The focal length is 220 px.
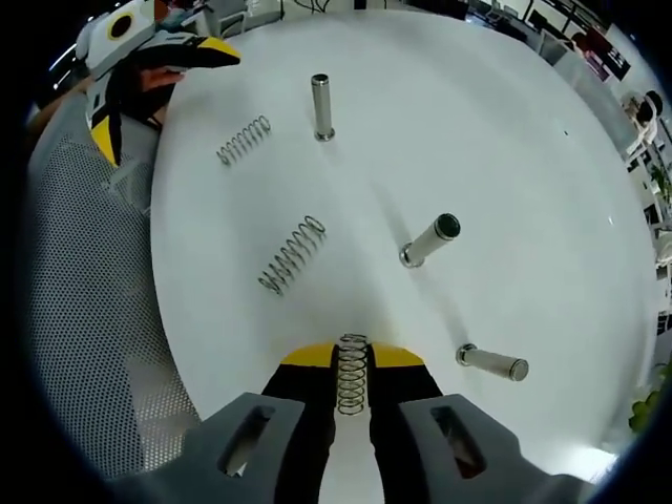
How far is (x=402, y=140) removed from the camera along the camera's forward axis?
168mm

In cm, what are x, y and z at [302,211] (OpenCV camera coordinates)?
(-2.9, -2.5, 14.9)

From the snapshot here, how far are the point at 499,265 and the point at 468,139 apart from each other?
0.401 feet

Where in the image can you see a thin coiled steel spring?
[353,385]

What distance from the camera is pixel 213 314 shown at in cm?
12.9

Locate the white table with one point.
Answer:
[504,137]

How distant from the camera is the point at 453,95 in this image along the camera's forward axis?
0.19 m

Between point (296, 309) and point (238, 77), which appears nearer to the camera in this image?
point (296, 309)

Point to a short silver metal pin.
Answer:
[491, 361]

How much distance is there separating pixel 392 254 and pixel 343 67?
22.8cm

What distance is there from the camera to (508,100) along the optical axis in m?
0.20

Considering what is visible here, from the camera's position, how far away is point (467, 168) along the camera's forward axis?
0.533ft

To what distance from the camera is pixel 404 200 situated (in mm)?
153

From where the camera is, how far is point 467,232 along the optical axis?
147 mm

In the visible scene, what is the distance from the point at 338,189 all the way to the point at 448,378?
152 mm

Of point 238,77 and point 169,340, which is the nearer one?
point 169,340

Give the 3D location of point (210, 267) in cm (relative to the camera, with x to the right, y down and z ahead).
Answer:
(-9.6, 1.4, 13.8)

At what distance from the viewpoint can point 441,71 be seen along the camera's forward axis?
0.21m

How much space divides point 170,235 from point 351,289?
6.06 inches

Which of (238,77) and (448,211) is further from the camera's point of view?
(238,77)
